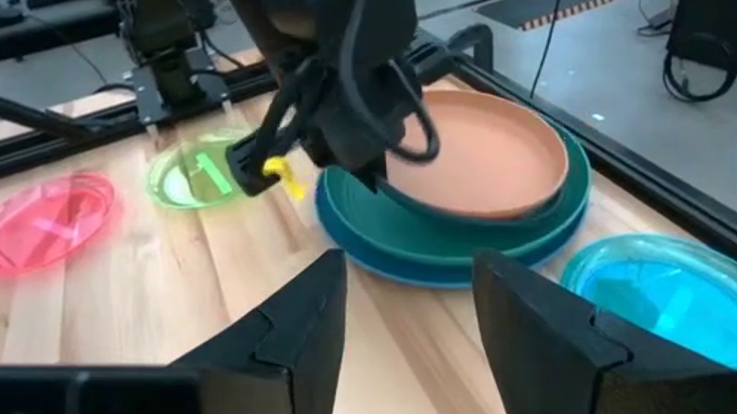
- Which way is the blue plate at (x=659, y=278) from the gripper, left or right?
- right
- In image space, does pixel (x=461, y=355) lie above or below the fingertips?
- below
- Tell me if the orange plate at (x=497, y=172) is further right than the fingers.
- yes
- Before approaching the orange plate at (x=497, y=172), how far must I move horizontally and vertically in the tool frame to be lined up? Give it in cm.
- 11.5 centimeters to the right and 10.1 centimeters down
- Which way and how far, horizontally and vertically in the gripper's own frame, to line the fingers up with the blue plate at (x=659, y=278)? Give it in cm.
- 22.1 centimeters to the right and 15.0 centimeters down
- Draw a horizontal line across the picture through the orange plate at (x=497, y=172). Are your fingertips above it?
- no
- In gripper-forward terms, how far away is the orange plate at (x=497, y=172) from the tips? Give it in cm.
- around 35.5 centimeters
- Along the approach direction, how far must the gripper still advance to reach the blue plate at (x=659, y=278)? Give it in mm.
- around 237 millimeters
